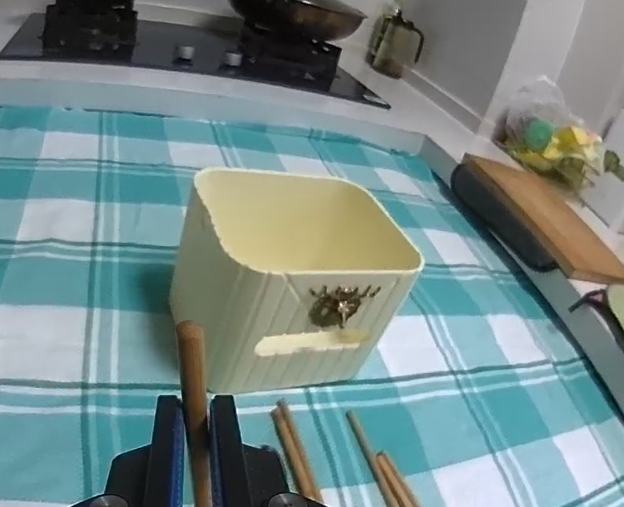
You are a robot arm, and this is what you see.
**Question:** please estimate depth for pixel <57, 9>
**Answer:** Close to 74.6 centimetres.

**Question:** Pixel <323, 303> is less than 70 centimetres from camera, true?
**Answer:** yes

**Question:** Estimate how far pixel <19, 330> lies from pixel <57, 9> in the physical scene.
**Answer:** About 71.8 centimetres.

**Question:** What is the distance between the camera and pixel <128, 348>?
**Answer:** 35.4 centimetres, roughly.

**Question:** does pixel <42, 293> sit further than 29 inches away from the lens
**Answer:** no

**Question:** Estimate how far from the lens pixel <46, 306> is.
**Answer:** Depth: 35.2 centimetres.

